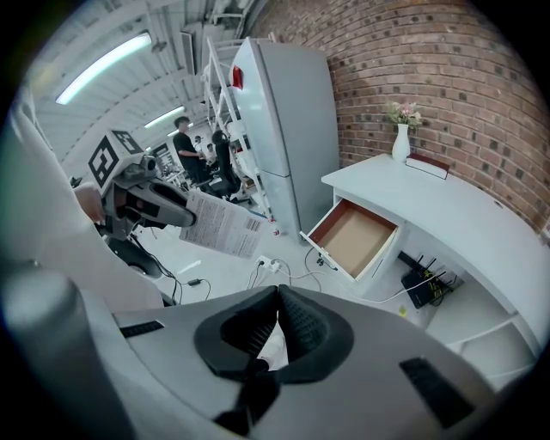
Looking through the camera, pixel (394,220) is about 374 millimeters away.
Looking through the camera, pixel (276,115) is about 647 millimeters away.
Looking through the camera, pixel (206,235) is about 203 millimeters away.
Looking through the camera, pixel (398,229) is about 374 millimeters away.
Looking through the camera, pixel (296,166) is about 878 millimeters away.
